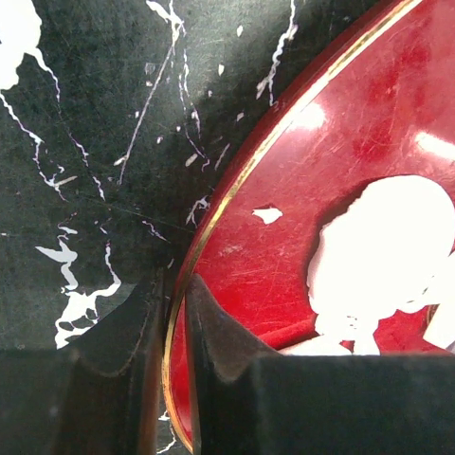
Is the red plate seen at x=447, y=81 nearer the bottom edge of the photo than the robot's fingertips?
No
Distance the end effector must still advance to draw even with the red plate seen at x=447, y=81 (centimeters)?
Approx. 2.6 centimeters
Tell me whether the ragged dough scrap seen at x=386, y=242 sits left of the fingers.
No
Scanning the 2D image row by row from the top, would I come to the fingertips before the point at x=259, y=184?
No
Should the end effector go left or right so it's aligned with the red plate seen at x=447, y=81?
Right
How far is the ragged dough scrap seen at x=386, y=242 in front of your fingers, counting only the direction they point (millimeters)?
Approx. 9 millimeters
